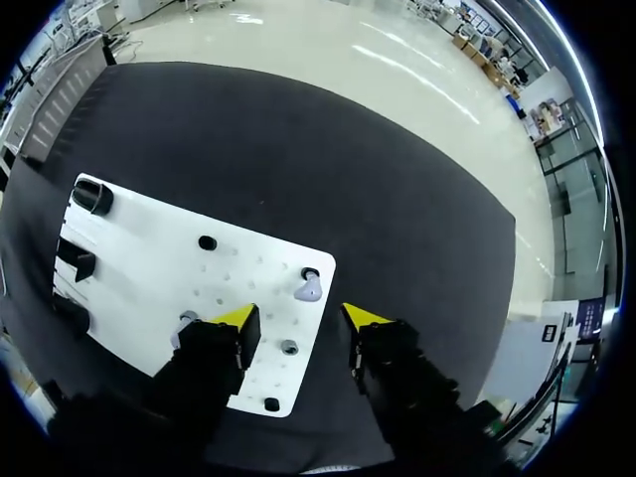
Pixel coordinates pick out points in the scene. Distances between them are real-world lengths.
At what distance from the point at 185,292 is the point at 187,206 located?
0.071m

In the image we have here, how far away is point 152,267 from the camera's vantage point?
13.6 centimetres

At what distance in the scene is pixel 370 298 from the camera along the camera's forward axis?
6.91 inches

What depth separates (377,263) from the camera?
0.599 feet

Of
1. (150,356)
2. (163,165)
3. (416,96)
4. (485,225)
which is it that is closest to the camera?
(150,356)

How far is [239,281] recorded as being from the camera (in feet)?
0.494

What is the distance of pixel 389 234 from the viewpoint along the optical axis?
0.190 metres

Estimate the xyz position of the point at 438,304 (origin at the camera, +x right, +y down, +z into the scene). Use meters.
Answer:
(0.149, 0.081, 0.192)

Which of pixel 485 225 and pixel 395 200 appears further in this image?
pixel 485 225

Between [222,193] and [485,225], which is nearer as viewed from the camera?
[222,193]

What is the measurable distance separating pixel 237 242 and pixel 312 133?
0.416 feet

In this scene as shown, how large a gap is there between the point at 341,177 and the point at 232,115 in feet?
0.413

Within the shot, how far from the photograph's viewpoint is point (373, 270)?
0.181 metres

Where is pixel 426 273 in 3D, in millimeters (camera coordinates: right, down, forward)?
(128, 44, 194)

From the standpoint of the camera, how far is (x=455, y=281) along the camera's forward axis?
20.2 centimetres

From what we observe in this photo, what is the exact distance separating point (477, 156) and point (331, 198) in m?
0.248

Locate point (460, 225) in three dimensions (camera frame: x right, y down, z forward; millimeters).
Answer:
(200, -9, 219)

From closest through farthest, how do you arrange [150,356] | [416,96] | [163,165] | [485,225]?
[150,356] → [163,165] → [416,96] → [485,225]

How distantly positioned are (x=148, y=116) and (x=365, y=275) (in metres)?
0.284

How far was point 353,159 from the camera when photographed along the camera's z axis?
0.196 meters

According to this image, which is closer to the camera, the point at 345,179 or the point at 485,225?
the point at 345,179

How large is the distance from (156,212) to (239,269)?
89 millimetres

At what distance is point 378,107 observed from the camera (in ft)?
0.721
